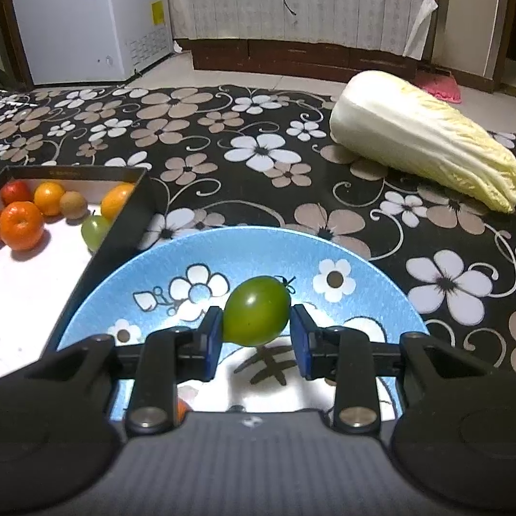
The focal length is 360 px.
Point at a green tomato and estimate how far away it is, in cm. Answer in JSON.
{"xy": [257, 307], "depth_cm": 13.4}
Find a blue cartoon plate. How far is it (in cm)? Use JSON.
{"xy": [172, 283], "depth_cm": 22.6}
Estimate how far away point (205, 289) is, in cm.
23.0
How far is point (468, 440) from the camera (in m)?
0.044
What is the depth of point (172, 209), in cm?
30.3
